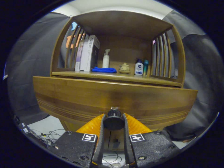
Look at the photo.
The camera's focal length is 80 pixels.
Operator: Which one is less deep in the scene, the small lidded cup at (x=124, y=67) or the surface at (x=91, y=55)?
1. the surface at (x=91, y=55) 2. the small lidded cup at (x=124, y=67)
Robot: 1
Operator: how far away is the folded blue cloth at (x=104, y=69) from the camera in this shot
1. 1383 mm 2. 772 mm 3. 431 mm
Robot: 3
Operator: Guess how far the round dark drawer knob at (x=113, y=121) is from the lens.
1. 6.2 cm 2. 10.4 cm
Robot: 2
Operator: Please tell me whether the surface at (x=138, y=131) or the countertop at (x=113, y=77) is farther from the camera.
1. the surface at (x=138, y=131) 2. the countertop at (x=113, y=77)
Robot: 2
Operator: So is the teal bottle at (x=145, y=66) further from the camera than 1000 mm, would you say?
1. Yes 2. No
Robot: 2
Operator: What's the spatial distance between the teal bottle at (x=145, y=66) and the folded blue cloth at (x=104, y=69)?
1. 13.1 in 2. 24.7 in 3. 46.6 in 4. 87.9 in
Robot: 1
